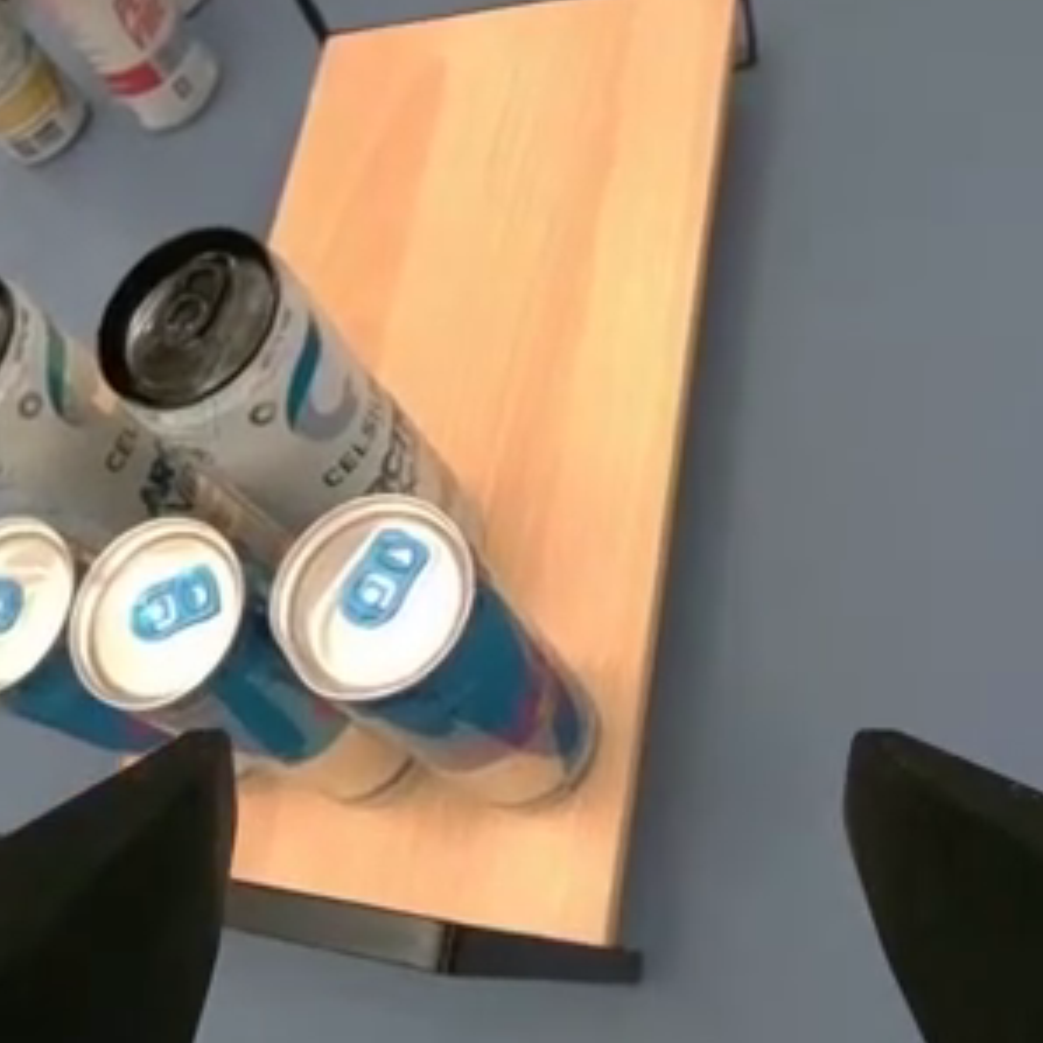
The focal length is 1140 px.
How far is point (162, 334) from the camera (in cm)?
28.5
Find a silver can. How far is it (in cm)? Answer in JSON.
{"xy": [236, 376], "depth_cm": 27.1}
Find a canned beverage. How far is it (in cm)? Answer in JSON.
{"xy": [407, 642], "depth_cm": 25.3}
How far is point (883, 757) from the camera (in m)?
0.10
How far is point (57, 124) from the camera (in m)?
0.63
